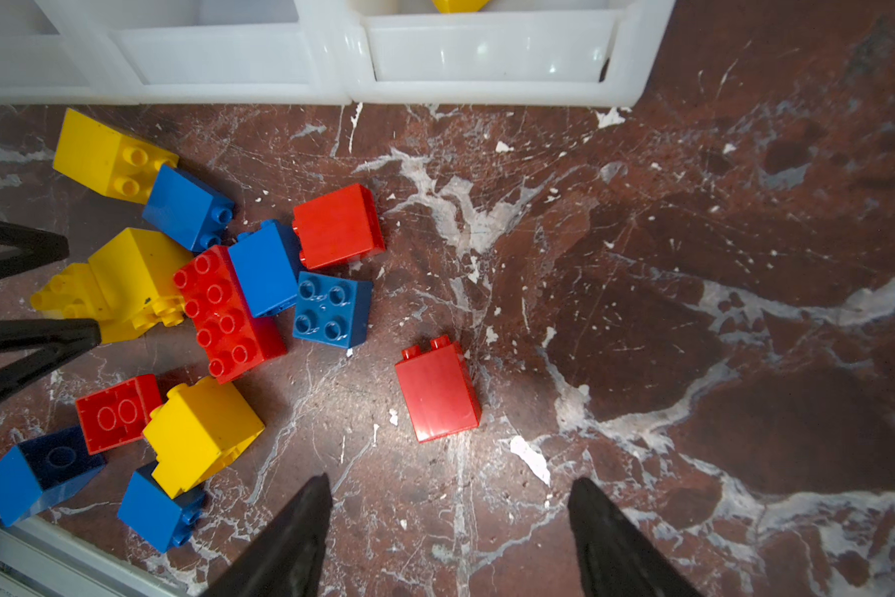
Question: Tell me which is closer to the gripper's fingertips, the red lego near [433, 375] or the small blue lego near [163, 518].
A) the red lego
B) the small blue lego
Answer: A

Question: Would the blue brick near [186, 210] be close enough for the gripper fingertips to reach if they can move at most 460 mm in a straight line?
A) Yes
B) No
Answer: A

